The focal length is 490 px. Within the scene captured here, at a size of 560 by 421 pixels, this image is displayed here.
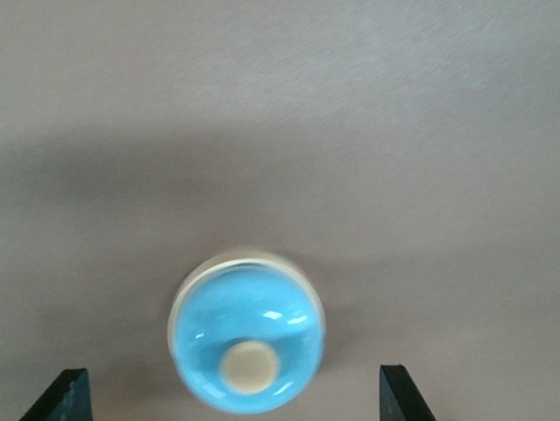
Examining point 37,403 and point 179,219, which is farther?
point 179,219

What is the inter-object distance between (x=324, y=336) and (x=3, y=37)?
18.0cm

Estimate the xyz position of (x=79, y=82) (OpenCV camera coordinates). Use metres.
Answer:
(-0.080, -0.051, 0.191)

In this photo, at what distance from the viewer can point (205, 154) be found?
7.87 inches

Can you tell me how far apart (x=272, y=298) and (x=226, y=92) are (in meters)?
0.083

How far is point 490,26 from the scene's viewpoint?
19.7 centimetres

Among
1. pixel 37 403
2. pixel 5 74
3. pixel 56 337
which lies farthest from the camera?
pixel 56 337

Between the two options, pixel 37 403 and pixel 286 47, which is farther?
pixel 286 47

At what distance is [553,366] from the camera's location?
22.9 cm

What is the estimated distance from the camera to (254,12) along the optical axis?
0.190m

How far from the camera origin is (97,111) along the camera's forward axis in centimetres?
19.4

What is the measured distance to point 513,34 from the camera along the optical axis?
0.199 metres

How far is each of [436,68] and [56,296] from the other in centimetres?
18.5

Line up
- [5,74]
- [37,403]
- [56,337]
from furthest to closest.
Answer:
[56,337] → [5,74] → [37,403]

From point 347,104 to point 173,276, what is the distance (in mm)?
102

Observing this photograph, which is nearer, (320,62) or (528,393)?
(320,62)

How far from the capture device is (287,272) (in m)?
0.202

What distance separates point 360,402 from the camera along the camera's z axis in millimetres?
226

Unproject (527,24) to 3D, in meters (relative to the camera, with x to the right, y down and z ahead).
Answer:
(0.100, -0.075, 0.198)

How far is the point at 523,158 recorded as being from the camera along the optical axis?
0.686 ft

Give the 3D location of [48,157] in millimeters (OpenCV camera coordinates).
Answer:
(-94, -22, 196)

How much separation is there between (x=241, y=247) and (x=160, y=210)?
1.47 inches

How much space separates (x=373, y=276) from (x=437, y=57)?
0.095 metres
